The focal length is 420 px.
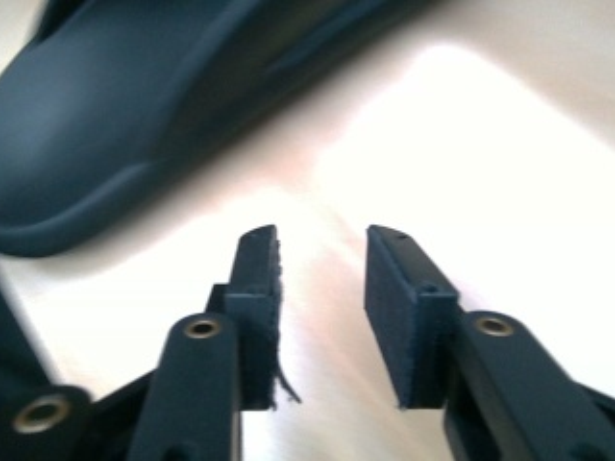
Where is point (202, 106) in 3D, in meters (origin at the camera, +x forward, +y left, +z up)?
(0.145, 0.037, 0.044)

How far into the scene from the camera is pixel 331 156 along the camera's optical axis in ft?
0.554

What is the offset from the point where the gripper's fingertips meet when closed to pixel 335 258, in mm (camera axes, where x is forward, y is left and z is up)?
(44, -7, -2)

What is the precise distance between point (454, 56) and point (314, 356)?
0.135 m

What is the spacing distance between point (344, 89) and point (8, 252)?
0.147 m

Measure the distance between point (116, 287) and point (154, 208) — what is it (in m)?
0.035

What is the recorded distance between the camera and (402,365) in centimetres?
8.0

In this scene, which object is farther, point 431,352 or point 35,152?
point 35,152

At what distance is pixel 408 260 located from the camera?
87 millimetres

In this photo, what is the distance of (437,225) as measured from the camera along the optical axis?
15.7cm

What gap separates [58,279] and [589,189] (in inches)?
8.13

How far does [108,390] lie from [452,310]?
0.131 m

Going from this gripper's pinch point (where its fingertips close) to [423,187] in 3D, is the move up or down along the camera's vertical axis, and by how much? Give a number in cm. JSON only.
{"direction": "up", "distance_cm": 2.5}

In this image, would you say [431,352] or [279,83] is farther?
[279,83]

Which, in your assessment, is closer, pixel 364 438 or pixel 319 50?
pixel 364 438

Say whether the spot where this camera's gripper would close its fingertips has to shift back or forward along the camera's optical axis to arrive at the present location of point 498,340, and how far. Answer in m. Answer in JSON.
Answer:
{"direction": "back", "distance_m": 0.044}

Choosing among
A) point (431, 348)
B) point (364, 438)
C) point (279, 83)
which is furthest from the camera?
point (279, 83)

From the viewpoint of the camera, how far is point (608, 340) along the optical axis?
0.462 ft

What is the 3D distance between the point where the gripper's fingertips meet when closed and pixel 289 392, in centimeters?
5.8

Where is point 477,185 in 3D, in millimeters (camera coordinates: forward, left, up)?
(160, -64, 17)

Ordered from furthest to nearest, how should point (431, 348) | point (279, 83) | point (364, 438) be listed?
point (279, 83), point (364, 438), point (431, 348)

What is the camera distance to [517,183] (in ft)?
0.522

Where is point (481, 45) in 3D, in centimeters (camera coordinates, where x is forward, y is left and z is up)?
(17.8, -7.3, 7.8)

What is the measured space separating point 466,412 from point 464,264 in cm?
8.8

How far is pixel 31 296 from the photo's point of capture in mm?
162

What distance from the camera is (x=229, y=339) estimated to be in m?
0.067

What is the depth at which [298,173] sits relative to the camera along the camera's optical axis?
168 mm
